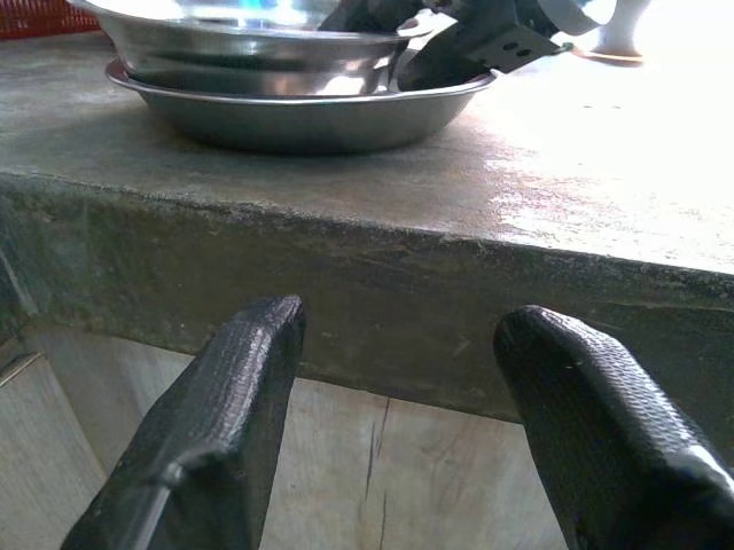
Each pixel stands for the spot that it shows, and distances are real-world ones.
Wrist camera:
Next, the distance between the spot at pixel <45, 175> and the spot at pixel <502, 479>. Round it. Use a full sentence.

The direct distance between the spot at pixel <45, 175> and the spot at pixel <502, 479> works out to 9 in.

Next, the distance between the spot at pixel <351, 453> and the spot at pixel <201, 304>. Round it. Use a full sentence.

The direct distance between the spot at pixel <351, 453> and the spot at pixel <201, 304> works out to 5 in.

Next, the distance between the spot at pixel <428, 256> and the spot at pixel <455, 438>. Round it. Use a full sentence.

The direct distance between the spot at pixel <428, 256> and the spot at pixel <455, 438> works out to 4 in.

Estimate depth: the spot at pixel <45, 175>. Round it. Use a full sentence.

From where the picture was taken, the spot at pixel <45, 175> is about 7 in away.

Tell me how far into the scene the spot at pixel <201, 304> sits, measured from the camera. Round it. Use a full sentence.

In camera coordinates, the spot at pixel <201, 304> has a depth of 7 in.

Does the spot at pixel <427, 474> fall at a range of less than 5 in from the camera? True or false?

False

